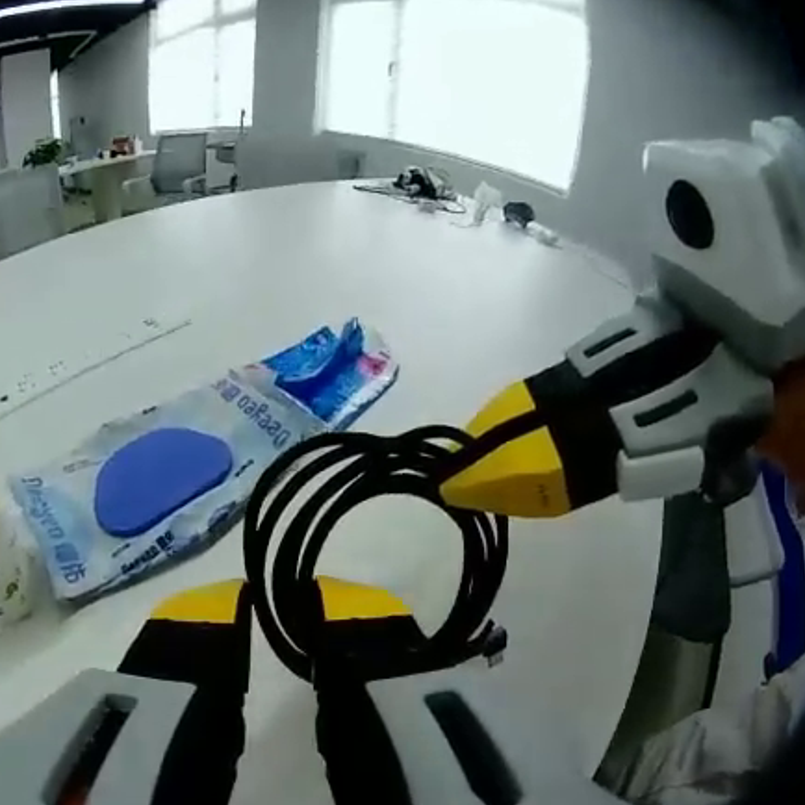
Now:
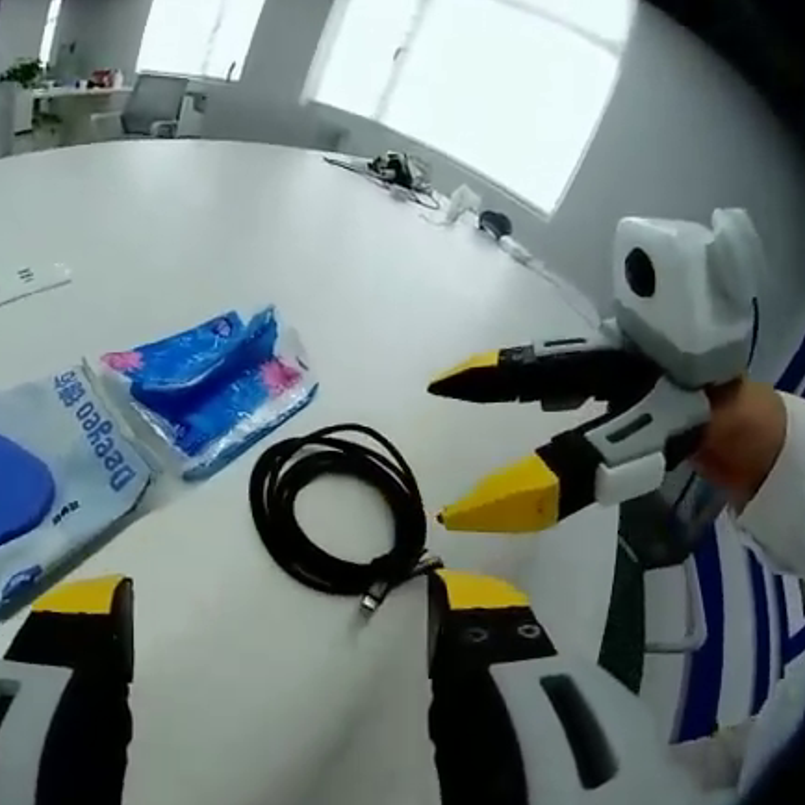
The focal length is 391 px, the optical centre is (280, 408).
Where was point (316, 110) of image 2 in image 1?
[331, 139]
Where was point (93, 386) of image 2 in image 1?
[244, 386]
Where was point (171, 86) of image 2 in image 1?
[192, 142]
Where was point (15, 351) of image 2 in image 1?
[165, 375]
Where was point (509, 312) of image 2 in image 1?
[547, 289]
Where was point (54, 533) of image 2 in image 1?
[239, 481]
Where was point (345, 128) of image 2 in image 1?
[362, 152]
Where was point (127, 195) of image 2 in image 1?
[203, 251]
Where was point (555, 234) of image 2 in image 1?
[576, 208]
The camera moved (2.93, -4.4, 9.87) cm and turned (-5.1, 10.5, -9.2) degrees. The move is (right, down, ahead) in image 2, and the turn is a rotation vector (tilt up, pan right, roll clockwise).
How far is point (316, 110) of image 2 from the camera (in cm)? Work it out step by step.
Match in image 1: (331, 139)
Lens distortion: too large to triangulate
Depth by eye ~ 199.7 cm
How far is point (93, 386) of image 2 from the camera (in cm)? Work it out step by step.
Match in image 1: (244, 386)
Lens distortion: too large to triangulate
Depth by eye ~ 21.5 cm
